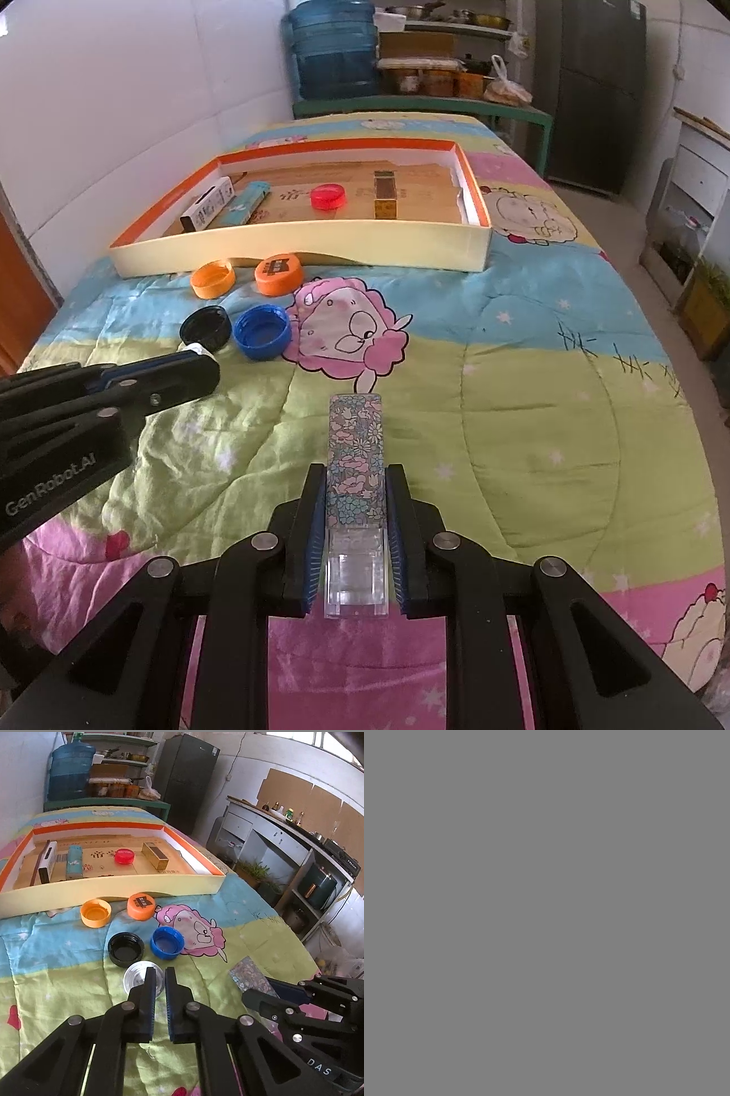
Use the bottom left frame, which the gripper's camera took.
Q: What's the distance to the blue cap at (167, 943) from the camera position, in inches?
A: 6.3
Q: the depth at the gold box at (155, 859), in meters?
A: 0.250
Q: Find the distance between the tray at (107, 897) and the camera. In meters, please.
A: 0.178
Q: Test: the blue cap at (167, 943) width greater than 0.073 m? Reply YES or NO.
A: NO
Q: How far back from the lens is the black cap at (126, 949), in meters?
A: 0.143
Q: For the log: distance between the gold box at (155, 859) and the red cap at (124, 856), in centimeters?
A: 4.8
